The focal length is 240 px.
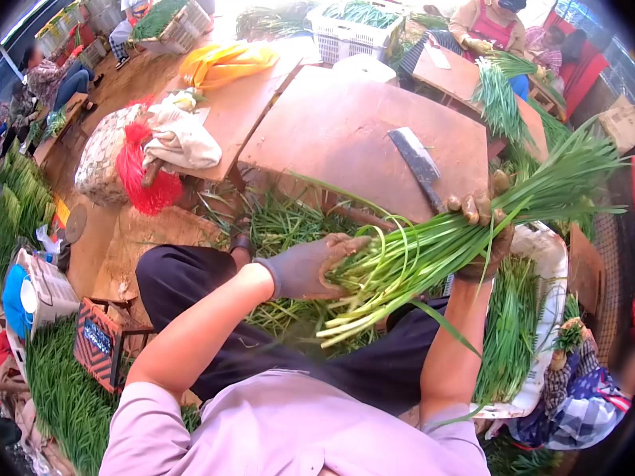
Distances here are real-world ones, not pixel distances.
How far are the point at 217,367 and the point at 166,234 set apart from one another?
2.375 feet

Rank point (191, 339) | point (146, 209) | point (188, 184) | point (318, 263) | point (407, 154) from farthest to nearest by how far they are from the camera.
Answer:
point (188, 184), point (146, 209), point (407, 154), point (318, 263), point (191, 339)

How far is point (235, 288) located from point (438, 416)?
36.5 centimetres

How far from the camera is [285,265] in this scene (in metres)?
0.316

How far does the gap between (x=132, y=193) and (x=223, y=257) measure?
1.246 ft

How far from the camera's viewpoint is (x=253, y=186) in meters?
0.981

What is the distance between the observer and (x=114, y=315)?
77.2cm

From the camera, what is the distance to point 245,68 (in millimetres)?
605

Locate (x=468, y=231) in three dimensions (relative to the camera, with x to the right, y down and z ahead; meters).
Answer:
(0.188, -0.008, 0.261)

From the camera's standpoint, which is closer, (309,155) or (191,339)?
(191,339)

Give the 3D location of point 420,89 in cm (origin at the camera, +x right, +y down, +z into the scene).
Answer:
(58.0, -82.4, 108.1)

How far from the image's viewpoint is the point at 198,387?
42.7 cm

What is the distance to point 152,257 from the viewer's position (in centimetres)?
39.7

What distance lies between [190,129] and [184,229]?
20.28 inches

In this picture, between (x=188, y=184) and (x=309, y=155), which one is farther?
(x=188, y=184)

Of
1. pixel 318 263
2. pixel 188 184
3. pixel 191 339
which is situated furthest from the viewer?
pixel 188 184

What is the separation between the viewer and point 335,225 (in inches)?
35.56

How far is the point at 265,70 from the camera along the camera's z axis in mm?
651

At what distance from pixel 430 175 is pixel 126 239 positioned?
4.043ft

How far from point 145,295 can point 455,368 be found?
565mm

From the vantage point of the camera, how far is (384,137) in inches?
22.35

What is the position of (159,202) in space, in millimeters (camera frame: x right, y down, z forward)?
(-528, -118, 688)
